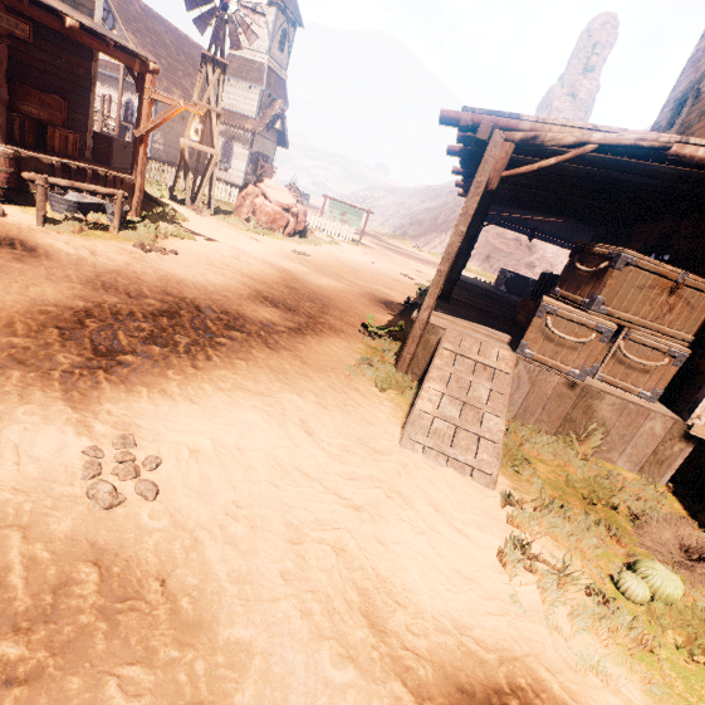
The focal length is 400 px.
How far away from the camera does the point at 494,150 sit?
17.3 ft

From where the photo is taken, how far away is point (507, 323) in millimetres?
8626

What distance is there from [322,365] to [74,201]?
731 cm

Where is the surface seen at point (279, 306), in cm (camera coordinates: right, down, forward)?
(-144, -89, 791)

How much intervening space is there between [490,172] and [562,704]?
5.34 meters

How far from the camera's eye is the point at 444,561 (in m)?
2.99

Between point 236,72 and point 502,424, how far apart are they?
36.0 meters

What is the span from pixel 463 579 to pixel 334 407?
2324mm

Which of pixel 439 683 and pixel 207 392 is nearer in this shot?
pixel 439 683

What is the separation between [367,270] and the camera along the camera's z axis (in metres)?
17.0

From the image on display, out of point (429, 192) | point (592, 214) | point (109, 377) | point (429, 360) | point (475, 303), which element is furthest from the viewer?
point (429, 192)

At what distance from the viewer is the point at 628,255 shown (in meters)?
5.40

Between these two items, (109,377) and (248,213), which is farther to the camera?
(248,213)

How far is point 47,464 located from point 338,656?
2.21 m

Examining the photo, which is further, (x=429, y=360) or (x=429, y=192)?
(x=429, y=192)

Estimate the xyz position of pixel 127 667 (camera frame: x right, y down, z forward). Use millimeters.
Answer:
(-1012, 1420, 1704)

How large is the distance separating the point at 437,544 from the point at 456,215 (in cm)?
6150

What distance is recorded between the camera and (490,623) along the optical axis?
2597 mm

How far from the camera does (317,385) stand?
5.12 meters

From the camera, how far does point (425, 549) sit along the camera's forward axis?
303 cm

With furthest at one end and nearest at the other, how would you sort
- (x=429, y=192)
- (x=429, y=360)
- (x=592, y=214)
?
(x=429, y=192) → (x=592, y=214) → (x=429, y=360)

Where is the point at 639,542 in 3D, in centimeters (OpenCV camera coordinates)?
(281, 187, 396)

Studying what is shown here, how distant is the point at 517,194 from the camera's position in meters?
10.7
